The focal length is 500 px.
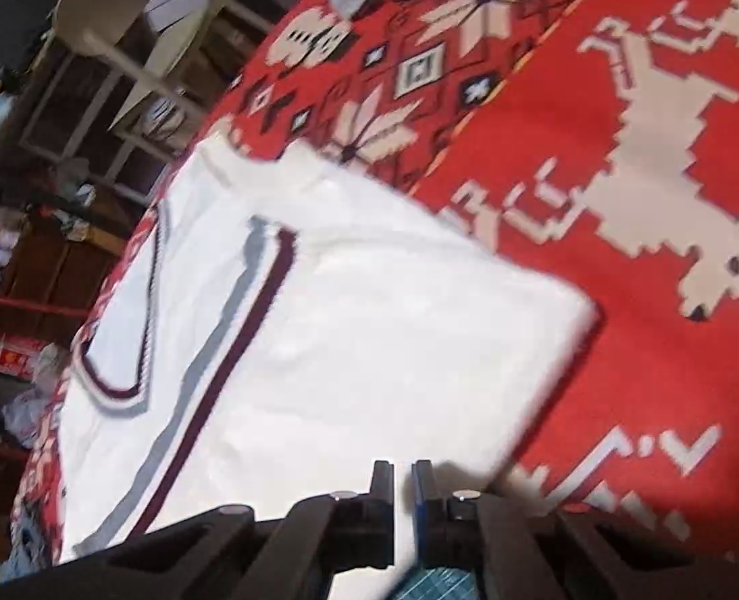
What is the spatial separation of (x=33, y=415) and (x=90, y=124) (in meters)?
1.28

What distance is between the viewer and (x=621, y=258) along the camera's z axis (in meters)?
0.16

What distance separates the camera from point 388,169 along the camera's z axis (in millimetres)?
253

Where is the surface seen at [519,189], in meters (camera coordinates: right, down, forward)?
(0.061, -0.046, 0.196)

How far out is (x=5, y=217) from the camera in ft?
4.92

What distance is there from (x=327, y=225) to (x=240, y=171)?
0.13 m

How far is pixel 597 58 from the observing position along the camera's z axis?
0.625 ft

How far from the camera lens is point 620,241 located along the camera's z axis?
16.0 centimetres

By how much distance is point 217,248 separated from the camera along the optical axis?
31.8cm

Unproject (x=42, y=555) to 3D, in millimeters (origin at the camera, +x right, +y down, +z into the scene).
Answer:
(-365, 266, 410)

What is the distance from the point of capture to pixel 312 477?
0.20 m

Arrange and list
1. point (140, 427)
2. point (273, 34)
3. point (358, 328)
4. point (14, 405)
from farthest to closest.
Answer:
point (14, 405), point (273, 34), point (140, 427), point (358, 328)

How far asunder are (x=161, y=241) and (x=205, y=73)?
1337 millimetres

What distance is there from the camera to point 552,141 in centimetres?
19.2

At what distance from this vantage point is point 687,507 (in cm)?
11.7

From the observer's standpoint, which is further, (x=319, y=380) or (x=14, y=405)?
(x=14, y=405)

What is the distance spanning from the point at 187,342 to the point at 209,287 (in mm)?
38

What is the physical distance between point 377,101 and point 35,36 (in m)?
1.95

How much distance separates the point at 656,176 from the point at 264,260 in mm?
195

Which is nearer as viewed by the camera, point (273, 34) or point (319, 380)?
point (319, 380)

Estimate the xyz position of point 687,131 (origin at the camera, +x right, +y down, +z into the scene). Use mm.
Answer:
(118, -67, 154)

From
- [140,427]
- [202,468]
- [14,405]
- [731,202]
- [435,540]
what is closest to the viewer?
[435,540]

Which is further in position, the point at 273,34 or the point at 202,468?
the point at 273,34
